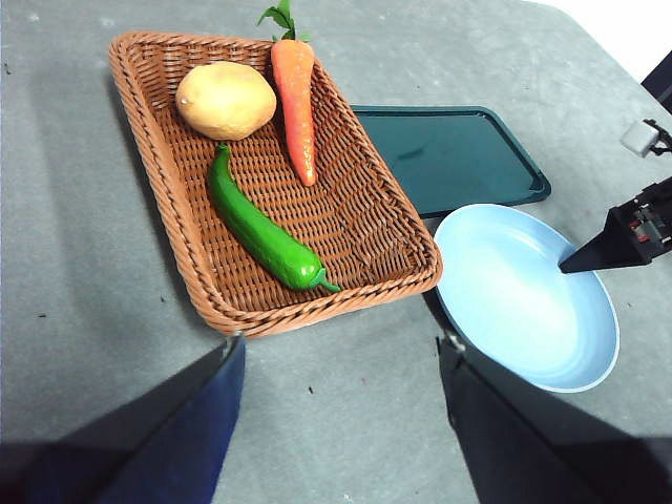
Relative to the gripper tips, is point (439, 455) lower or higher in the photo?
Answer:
Lower
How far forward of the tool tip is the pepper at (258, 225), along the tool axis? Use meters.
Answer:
0.231 meters
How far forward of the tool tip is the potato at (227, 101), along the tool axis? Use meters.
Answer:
0.299 meters
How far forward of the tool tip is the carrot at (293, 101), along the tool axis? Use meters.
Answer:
0.346 meters
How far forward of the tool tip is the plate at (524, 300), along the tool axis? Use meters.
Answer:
0.318 meters
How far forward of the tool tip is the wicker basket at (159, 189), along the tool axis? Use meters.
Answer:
0.201 meters
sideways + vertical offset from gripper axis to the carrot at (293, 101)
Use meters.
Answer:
Left 0.047 meters / up 0.048 meters
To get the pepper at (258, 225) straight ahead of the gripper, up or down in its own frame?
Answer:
Down
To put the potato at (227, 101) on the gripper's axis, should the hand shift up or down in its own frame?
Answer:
Up
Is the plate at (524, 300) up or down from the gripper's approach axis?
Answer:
Down
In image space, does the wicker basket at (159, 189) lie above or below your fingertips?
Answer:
Above
